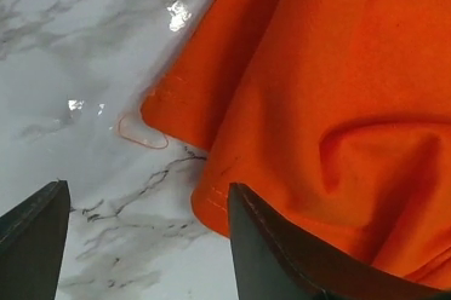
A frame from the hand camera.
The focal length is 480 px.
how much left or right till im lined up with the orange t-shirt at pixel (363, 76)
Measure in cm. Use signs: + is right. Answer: +8.1
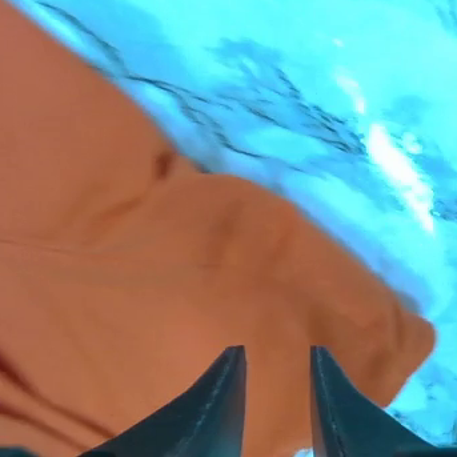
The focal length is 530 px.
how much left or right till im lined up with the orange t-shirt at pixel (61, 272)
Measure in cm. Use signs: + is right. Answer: -8.2
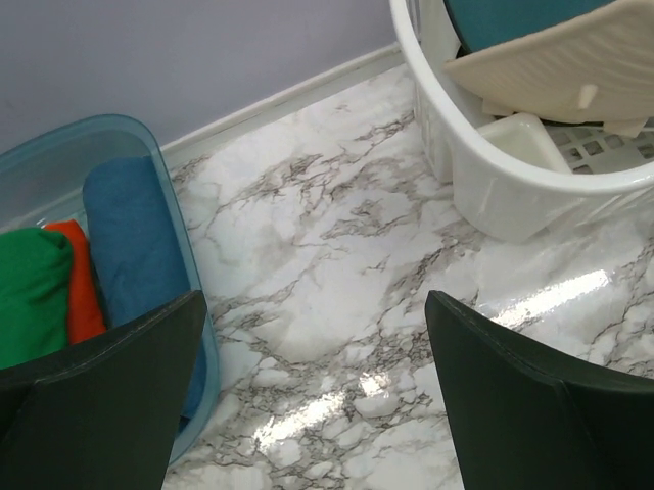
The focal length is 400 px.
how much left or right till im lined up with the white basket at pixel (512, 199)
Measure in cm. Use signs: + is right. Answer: +13.5
